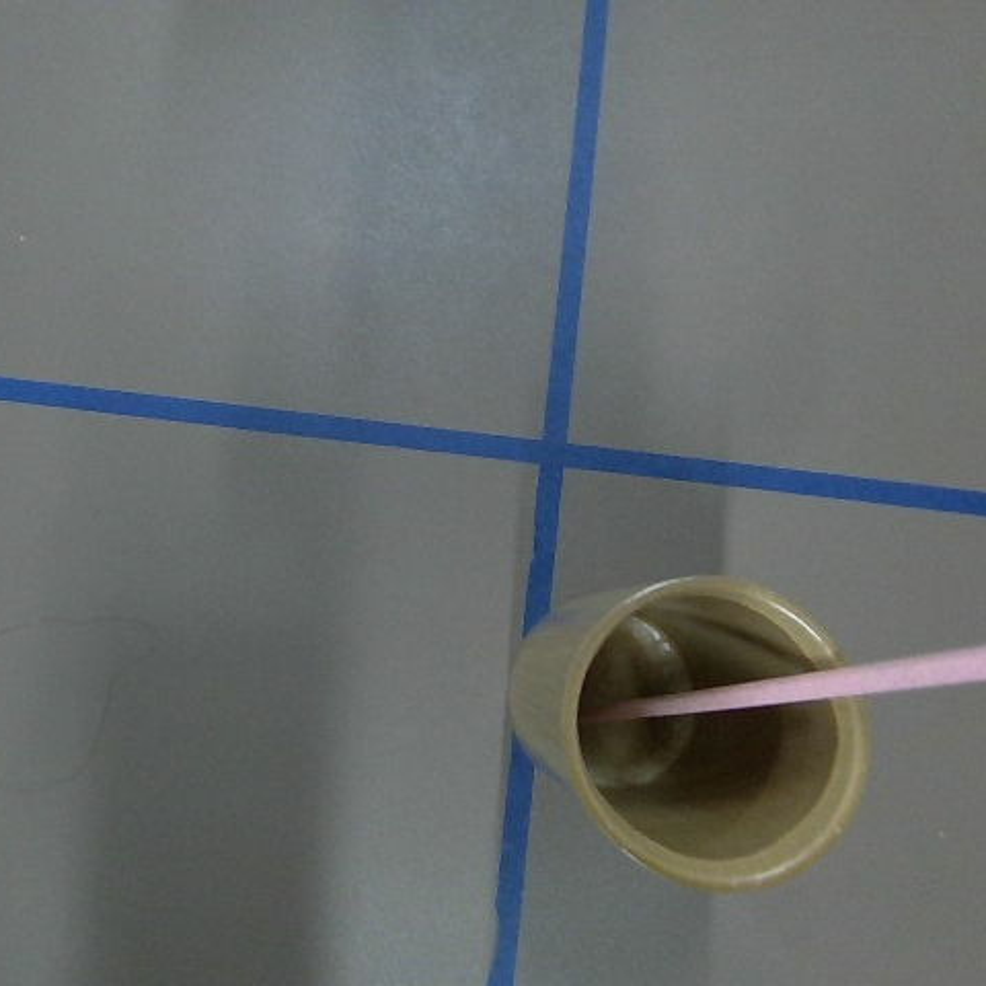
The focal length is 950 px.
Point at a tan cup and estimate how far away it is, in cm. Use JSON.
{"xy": [726, 800], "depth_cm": 30.6}
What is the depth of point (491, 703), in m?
0.38
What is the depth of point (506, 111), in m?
0.41
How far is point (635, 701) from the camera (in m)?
0.37
